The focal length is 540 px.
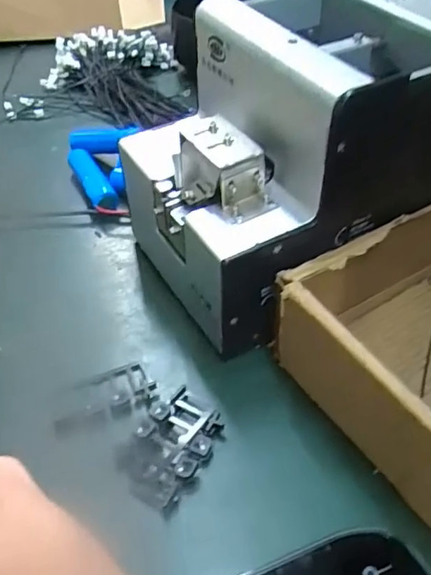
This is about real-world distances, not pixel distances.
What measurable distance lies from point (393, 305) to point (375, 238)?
0.248ft

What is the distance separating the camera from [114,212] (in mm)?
393

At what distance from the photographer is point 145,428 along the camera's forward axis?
26.2 cm

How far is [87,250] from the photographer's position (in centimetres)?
37.3

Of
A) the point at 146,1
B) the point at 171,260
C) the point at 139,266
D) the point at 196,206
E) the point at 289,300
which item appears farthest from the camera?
the point at 146,1

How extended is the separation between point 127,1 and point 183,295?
52.1 cm

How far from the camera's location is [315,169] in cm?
25.3

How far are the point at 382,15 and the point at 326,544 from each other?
0.258m

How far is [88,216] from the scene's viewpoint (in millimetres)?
389

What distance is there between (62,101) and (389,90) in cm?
37.1

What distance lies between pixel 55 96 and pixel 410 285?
0.382 metres

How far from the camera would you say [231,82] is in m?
0.291

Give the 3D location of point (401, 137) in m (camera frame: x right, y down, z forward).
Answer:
(0.092, -0.074, 0.265)

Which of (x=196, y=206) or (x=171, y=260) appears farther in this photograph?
(x=171, y=260)

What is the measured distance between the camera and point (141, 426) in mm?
263

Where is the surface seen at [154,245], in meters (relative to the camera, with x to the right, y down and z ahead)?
(-0.037, -0.025, 0.326)

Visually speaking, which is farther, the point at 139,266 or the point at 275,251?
the point at 139,266

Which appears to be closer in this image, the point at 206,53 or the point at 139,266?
the point at 206,53

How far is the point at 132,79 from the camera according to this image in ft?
1.708

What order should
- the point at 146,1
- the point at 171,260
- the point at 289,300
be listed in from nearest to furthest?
the point at 289,300
the point at 171,260
the point at 146,1

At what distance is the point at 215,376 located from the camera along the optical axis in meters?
0.292

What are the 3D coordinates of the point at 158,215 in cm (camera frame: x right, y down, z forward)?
(-3.2, -4.0, 30.3)

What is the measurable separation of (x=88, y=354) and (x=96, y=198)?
13.0 cm
